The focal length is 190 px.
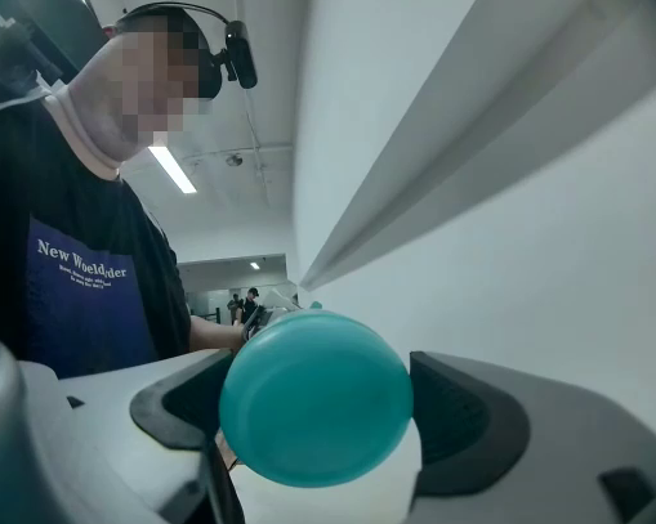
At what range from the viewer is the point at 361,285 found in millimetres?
997

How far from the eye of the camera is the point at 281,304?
0.306 m

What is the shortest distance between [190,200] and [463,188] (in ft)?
13.667

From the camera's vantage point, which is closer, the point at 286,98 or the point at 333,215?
the point at 333,215

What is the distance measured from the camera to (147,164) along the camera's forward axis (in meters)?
2.053

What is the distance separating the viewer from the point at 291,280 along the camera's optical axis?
11.162 feet

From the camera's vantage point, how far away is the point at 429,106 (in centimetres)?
25.7

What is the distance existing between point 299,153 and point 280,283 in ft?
14.524

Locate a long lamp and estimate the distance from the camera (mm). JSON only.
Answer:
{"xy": [174, 171], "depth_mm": 1776}

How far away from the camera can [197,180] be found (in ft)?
8.470

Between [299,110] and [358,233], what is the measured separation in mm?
1267

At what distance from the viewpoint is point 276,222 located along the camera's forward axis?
11.815ft

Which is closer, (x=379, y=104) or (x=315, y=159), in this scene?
(x=379, y=104)

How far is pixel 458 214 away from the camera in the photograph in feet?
1.261

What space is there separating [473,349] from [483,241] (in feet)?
0.765

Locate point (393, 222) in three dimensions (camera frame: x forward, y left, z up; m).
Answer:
(0.651, -0.227, 0.137)

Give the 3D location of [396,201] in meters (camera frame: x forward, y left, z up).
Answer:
(0.613, -0.226, 0.198)

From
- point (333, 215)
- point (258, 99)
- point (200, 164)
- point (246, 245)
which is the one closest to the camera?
point (333, 215)

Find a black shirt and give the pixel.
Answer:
(76,282)
